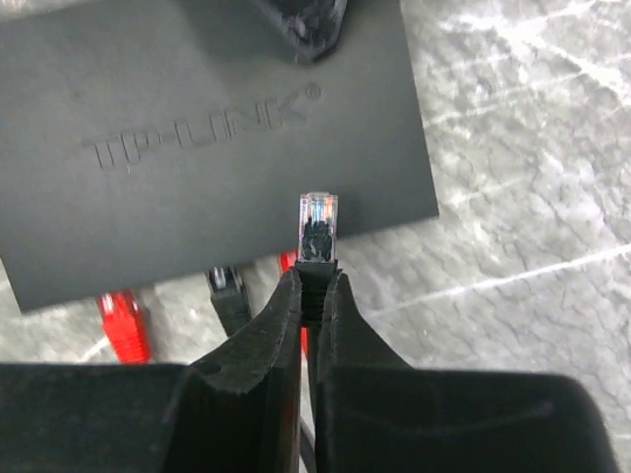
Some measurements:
[request] Next, the distance between the spot at (139, 129) and the spot at (69, 273). Answer in inches.
[reply] 2.3 inches.
[request] Next, the distance between the spot at (174, 237) and the spot at (369, 165). Answer in inches.
[reply] 2.9 inches.
[request] Next, the distance between the spot at (463, 209) and the spot at (457, 194). Answer in inches.
[reply] 0.3 inches.
[request] Is the distance from the camera to the spot at (163, 126) smaller than the distance from the camera to the spot at (457, 194)?
[reply] Yes.
[request] does the spot at (369, 165) sit further than 11 inches away from the lens
[reply] No.
[request] In this image, is the spot at (139, 129) over 3 inches away from the camera?
[reply] Yes.
